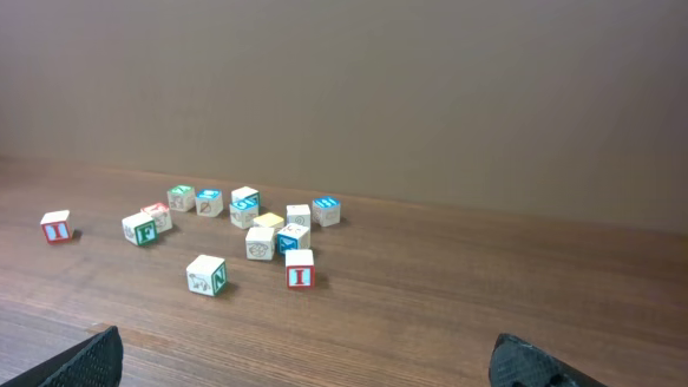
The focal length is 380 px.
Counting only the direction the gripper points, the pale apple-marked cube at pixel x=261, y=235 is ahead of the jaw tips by 33.5 cm.
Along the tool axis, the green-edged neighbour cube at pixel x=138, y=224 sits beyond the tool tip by 36.3 cm.
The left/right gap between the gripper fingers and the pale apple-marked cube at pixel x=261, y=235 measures 5.7 cm to the left.
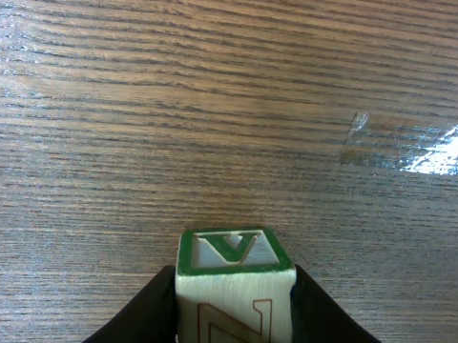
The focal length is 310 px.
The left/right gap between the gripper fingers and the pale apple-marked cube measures 0.1 cm to the right.
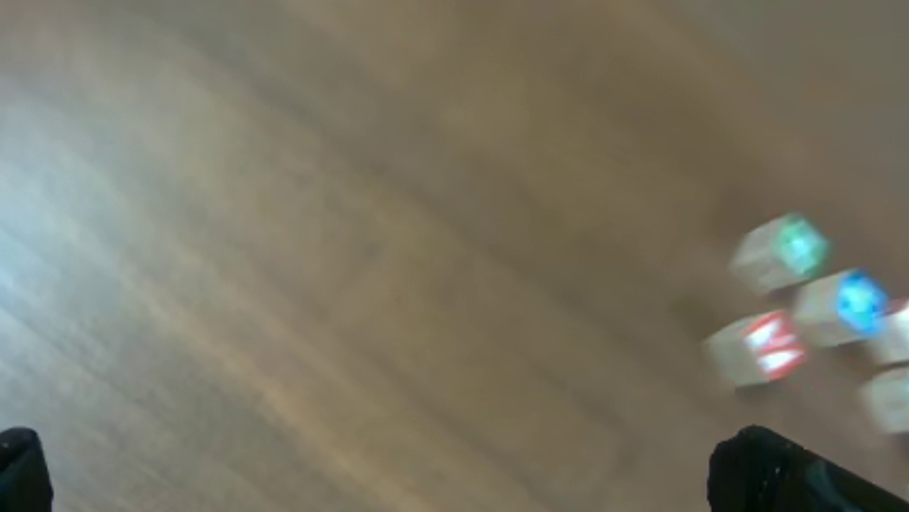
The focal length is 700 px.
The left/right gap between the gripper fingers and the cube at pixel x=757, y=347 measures 19.5 cm to the right.
